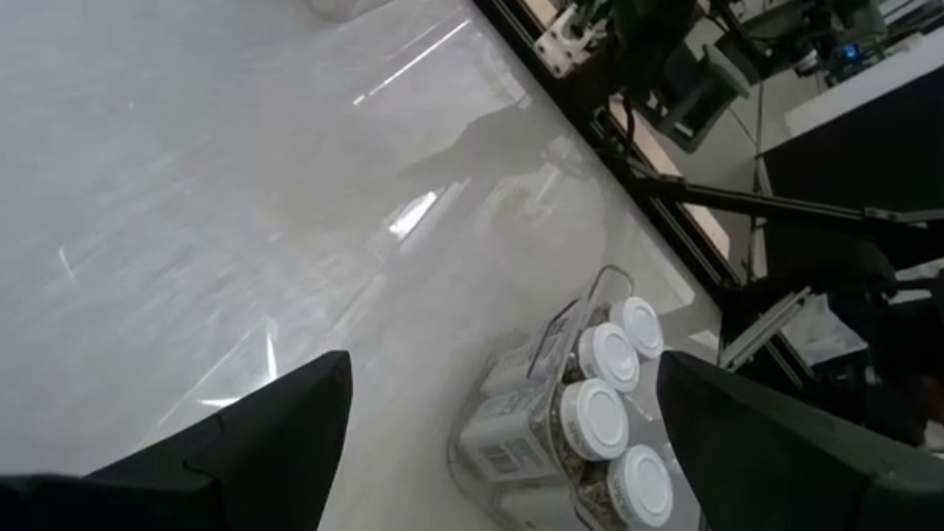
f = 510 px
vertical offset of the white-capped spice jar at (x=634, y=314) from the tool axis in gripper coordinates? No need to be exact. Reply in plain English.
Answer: The TCP, moving up or down in the tool frame to center on the white-capped spice jar at (x=634, y=314), needs to go 8 centimetres down.
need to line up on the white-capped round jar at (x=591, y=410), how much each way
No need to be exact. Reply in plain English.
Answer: Move 6 centimetres to the right and 10 centimetres down to align with the white-capped round jar at (x=591, y=410).
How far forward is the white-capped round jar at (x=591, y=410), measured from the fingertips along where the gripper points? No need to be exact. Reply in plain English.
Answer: Looks like 15 centimetres.
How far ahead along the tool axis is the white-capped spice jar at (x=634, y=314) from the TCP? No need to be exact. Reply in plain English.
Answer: 23 centimetres along the approach axis.
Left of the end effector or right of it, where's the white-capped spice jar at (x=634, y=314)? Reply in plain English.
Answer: Right, that's it.
